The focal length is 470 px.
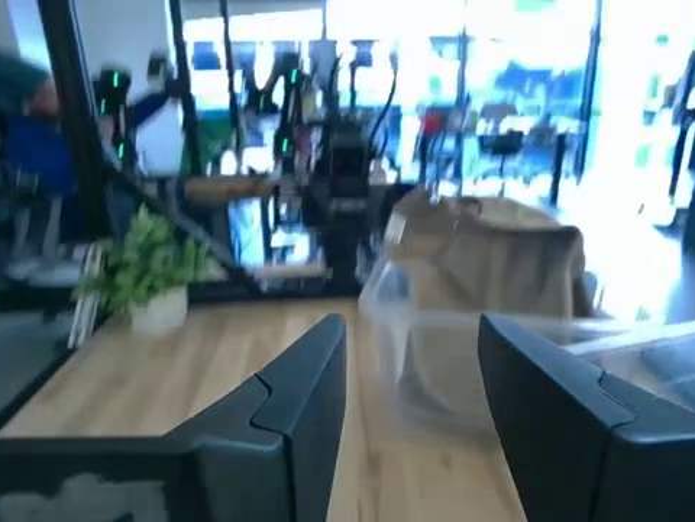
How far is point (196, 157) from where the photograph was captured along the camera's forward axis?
7.093 ft

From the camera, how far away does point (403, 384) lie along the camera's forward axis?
0.48 m

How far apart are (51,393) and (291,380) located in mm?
616

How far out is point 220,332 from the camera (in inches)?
27.38

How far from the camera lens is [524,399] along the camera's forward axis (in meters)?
0.08

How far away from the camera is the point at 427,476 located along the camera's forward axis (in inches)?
16.39

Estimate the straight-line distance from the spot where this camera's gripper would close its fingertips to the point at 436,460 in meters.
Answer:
0.37

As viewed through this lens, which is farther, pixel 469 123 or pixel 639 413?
pixel 469 123

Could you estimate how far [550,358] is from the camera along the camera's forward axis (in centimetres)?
7.8

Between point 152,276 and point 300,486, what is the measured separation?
614mm

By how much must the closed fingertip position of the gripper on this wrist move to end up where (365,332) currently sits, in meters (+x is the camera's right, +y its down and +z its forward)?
(0.010, 0.084, 0.571)

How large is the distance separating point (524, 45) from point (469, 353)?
3.89m

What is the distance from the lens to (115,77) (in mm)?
1694

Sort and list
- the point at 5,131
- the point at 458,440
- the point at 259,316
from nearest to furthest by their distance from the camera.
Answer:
the point at 458,440 → the point at 259,316 → the point at 5,131

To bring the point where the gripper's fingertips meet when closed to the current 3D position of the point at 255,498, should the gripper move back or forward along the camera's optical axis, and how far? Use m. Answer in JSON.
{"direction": "back", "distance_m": 0.059}

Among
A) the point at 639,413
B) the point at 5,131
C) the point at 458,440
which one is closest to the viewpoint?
the point at 639,413

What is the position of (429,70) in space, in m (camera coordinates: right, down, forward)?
(0.656, -1.516, 3.704)

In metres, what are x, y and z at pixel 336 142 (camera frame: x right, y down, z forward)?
(-0.012, -0.145, 0.582)

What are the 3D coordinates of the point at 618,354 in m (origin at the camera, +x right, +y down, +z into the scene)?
(0.204, 0.070, 0.339)

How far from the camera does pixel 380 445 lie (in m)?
0.46

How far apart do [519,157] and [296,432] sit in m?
4.16

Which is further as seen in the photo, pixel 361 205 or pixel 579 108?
pixel 579 108

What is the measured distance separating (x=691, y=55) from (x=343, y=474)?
4.28m

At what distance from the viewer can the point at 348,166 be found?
0.59 metres

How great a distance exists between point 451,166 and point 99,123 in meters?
3.48

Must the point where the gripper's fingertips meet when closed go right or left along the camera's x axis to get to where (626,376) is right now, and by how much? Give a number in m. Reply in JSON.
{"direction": "right", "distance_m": 0.198}
